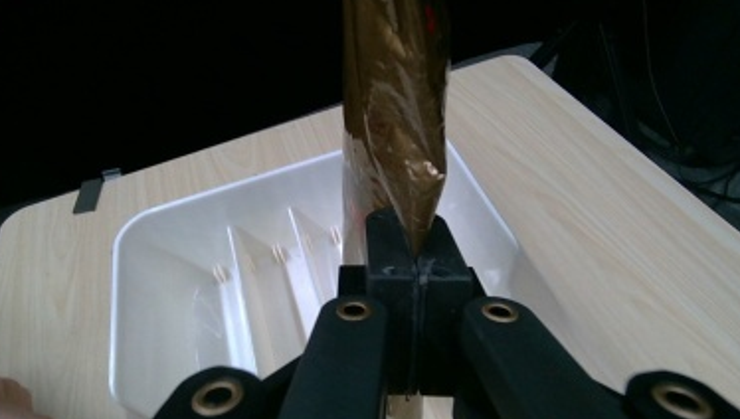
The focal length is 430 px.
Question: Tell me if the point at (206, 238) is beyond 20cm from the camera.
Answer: yes

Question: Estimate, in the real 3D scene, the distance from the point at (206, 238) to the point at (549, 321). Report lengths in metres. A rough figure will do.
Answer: Looks like 0.26m.

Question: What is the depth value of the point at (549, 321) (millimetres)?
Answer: Somewhere near 314mm.

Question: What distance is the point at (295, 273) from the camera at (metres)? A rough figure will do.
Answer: Looks like 0.35m.

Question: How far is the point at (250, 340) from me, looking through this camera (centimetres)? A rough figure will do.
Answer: Its depth is about 32cm.

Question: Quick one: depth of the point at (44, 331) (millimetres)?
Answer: It's roughly 343mm from the lens.

